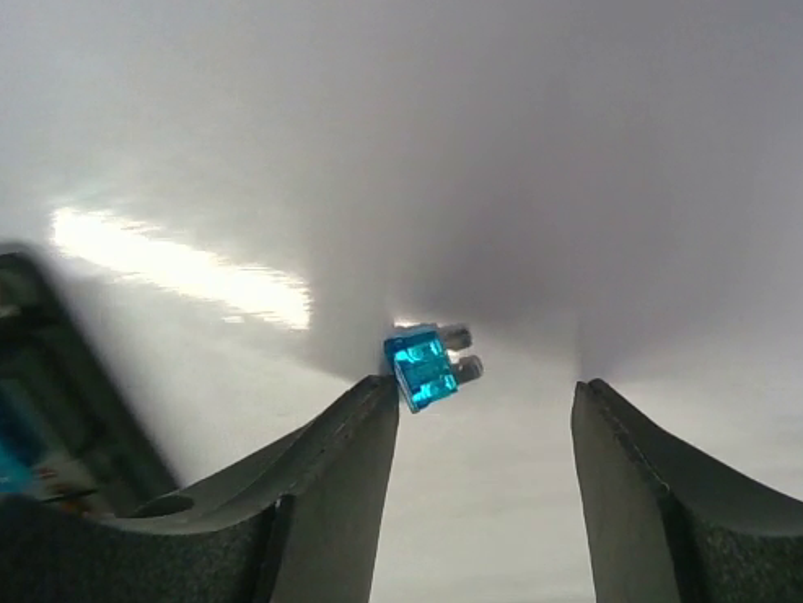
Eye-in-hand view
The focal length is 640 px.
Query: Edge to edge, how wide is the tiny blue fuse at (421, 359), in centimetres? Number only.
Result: 1.9
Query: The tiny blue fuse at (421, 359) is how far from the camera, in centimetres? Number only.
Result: 13.7
